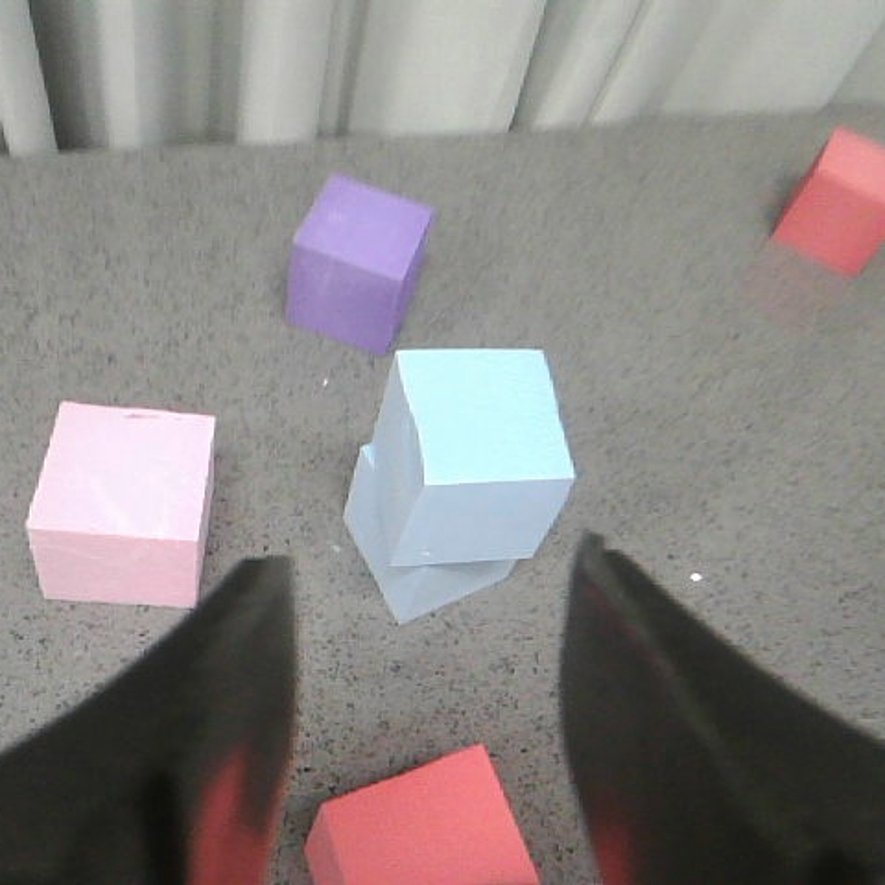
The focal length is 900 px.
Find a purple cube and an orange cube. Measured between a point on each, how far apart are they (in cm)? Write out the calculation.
Purple cube: at (358, 253), depth ≈ 45.6 cm
Orange cube: at (436, 825), depth ≈ 29.7 cm
Gap in the image plane ≈ 21.6 cm
Depth gap = 45.6 - 29.7 = 15.9 cm
Distance = sqrt(gap in the image plane^2 + depth gap^2) = sqrt(21.6^2 + 15.9^2) = 26.8 cm
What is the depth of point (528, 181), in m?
0.620
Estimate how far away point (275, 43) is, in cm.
54.5
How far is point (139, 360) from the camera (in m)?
0.462
